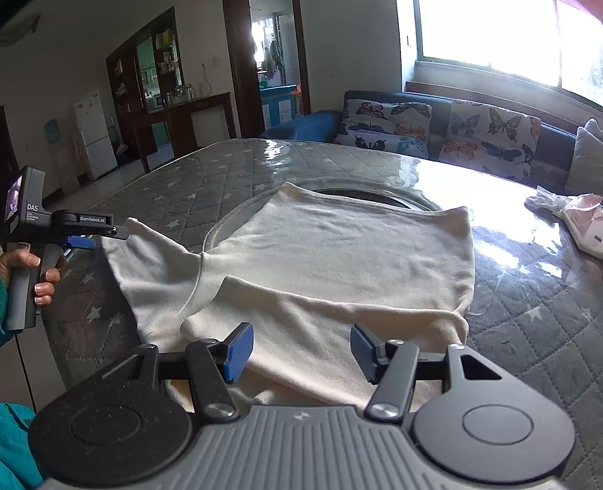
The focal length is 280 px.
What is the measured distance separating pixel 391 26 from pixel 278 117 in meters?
2.108

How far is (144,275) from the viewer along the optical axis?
11.71 inches

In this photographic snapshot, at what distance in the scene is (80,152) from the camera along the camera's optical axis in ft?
10.554

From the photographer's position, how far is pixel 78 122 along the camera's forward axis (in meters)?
2.844

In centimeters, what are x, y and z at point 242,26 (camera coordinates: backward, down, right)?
(-201.9, -232.9, -58.0)

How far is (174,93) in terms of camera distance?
8.428 feet

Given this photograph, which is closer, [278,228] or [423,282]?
[423,282]

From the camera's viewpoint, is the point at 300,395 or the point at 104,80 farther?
the point at 104,80

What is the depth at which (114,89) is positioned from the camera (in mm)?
3325

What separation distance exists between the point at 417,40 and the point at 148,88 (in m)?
3.888

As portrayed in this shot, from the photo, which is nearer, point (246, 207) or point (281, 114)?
point (246, 207)

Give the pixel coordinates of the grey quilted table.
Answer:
[546, 332]

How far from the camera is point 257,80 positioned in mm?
2489

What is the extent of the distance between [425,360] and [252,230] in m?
0.302

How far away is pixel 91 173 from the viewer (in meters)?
3.376

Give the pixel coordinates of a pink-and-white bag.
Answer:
[580,222]

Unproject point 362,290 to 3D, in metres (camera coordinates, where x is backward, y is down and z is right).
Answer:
(-0.253, 0.027, 0.057)

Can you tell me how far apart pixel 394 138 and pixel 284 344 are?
1676 millimetres

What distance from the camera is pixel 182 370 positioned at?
84 mm
